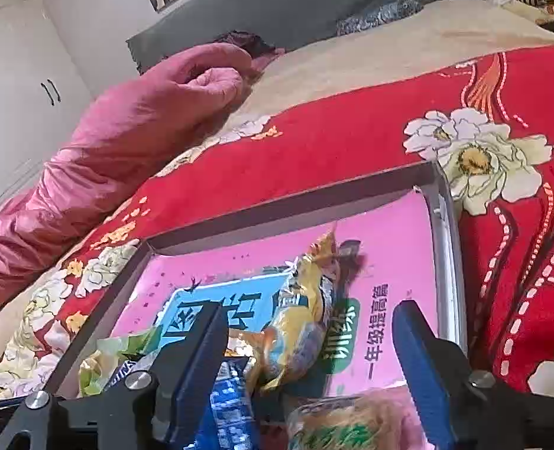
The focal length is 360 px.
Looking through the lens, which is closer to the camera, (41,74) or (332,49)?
(332,49)

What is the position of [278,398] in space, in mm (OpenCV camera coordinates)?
(-1, 88, 170)

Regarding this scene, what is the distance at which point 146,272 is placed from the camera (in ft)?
1.174

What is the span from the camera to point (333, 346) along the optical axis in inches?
7.36

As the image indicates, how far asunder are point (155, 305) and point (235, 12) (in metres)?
2.049

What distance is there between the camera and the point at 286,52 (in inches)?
73.78

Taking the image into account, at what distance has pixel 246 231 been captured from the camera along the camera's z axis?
323 millimetres

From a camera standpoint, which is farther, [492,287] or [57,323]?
[57,323]

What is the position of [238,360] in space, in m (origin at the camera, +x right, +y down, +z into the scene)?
(-0.019, 0.065, 0.166)

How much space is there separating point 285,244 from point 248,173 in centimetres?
20.6

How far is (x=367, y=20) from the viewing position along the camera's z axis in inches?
58.25

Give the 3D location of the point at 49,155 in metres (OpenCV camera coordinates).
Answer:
(-1.687, -0.495, 2.265)

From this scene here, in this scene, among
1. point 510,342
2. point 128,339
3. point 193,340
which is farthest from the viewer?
point 128,339

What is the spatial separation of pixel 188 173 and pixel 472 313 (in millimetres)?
488

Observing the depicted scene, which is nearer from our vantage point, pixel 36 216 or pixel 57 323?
pixel 57 323

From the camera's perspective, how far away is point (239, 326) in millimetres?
237

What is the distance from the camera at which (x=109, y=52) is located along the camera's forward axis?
2383mm

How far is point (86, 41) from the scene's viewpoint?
237.2 cm

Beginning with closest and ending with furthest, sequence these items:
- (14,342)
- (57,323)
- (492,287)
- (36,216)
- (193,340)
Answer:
(193,340) < (492,287) < (57,323) < (14,342) < (36,216)

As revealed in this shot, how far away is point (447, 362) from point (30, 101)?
297.1 centimetres

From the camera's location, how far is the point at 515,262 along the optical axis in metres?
0.149

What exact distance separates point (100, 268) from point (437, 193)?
1.221 ft

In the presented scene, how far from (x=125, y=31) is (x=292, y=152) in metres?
2.535
